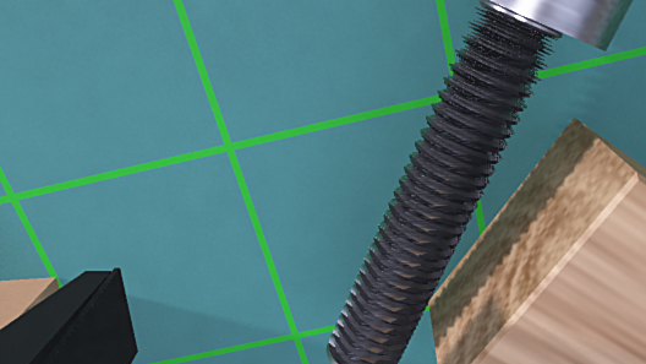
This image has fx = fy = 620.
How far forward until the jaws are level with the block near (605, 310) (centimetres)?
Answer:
0.8 centimetres
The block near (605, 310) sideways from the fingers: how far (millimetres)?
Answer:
right: 29 millimetres
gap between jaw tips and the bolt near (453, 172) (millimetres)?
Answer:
27 millimetres
